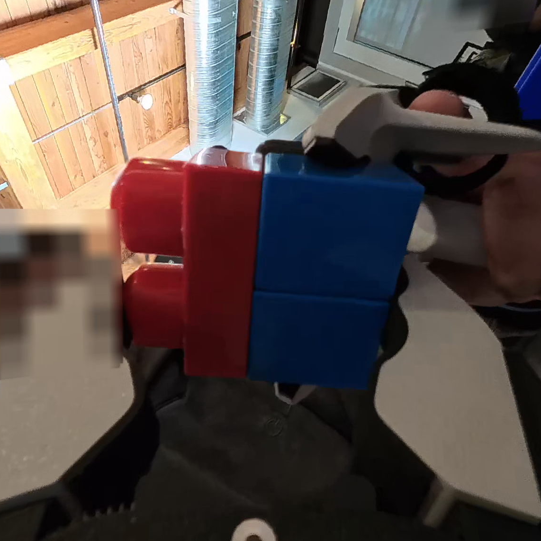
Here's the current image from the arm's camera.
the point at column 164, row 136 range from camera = 3.92 m
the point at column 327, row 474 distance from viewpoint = 0.44 m
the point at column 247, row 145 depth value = 4.03 m
